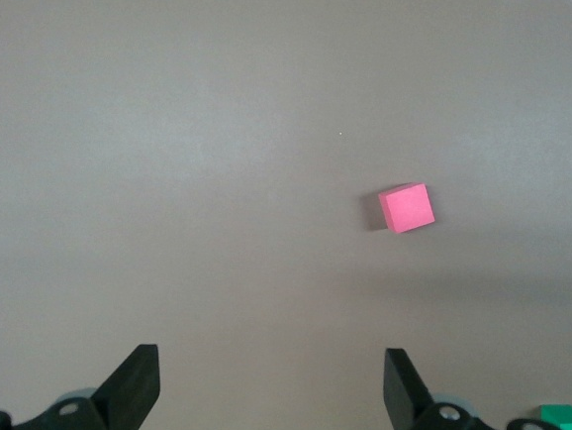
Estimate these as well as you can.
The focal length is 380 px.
* **3D dist the surface at x=287, y=368 to the surface at x=549, y=116:** 590 mm
* **the surface at x=176, y=316 depth from viewpoint:** 662 mm
* **the surface at x=287, y=368 distance to camera:** 658 mm
* **the surface at x=341, y=341 distance from viewpoint:** 646 mm
* **the surface at x=479, y=348 depth value:** 631 mm
* **camera-to-surface at x=549, y=116 distance:** 587 mm
* **depth at the surface at x=91, y=293:** 668 mm
* **the surface at x=318, y=380 camera depth:** 656 mm
